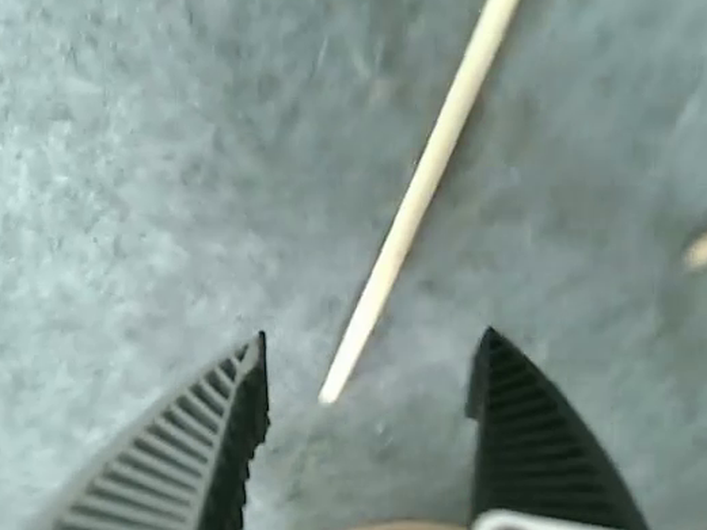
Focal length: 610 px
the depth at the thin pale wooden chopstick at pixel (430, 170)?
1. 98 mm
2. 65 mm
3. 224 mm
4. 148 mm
4. 148 mm
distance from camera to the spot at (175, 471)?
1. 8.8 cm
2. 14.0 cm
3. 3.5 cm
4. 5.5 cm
1. 8.8 cm
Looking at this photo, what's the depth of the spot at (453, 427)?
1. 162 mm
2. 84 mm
1. 162 mm
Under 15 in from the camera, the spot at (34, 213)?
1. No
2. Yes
2. Yes
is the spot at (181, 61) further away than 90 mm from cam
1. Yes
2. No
1. Yes
